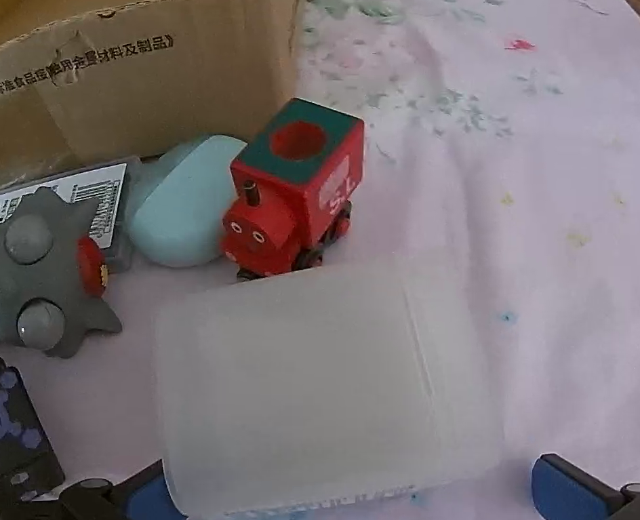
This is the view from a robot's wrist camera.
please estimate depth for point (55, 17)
Approx. 30.0 centimeters.

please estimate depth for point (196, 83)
Approx. 18.0 centimeters.

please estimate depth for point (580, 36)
Approx. 26.5 centimeters.

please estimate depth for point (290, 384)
Approx. 12.4 centimeters.

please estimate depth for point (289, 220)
Approx. 14.8 centimeters.

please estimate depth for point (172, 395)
Approx. 12.3 centimeters.

